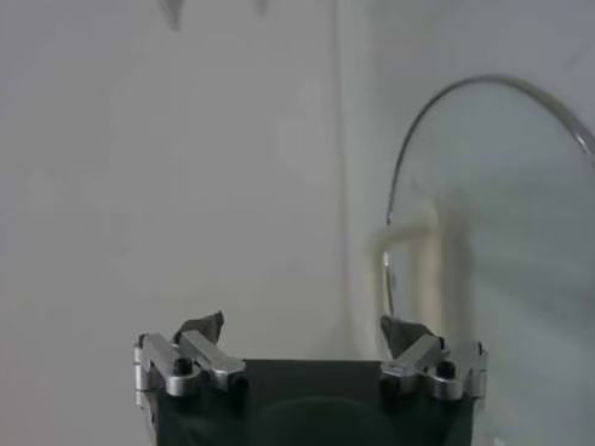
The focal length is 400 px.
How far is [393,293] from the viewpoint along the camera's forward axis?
1.312 feet

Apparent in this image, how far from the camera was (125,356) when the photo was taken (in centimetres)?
63.2

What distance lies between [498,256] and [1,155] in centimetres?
65.3

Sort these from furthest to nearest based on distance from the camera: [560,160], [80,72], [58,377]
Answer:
[58,377] > [80,72] > [560,160]

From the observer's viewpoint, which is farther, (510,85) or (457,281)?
(457,281)

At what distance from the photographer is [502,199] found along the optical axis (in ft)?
0.734

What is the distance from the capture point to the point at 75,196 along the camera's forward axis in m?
0.592

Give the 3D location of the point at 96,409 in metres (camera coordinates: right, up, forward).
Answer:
(-0.332, -0.306, 0.642)

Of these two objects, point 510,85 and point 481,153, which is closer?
point 510,85

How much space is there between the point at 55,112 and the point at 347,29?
43.1cm

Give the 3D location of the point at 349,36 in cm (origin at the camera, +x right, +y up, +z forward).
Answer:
(6.5, 23.5, 50.4)

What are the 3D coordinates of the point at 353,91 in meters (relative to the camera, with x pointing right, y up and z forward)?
(0.071, 0.169, 0.514)

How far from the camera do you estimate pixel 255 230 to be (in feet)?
2.012

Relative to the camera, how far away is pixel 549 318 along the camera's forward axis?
19.6cm

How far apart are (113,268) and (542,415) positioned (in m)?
0.579

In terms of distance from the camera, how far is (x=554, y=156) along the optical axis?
18.6 centimetres

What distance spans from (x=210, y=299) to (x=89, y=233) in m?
0.212

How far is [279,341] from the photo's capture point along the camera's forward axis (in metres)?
0.641

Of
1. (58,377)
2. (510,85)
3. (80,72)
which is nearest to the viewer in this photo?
(510,85)

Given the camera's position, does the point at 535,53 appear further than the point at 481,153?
No

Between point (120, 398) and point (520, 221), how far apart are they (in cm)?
66.0

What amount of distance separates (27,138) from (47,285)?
224 mm

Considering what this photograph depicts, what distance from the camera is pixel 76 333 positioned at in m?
0.623
